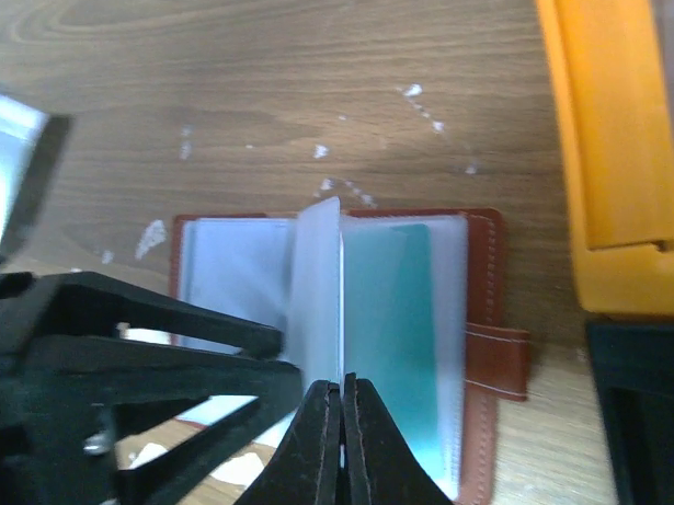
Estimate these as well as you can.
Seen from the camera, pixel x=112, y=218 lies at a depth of 25.4 cm.
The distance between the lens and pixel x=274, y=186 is 19.6 cm.
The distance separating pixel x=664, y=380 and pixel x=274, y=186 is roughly 15.6 cm.
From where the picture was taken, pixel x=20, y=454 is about 10.2 cm away.
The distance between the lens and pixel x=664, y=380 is 8.6 cm.
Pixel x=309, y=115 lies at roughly 19.0 cm from the camera.
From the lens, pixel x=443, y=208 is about 15.8 cm away.
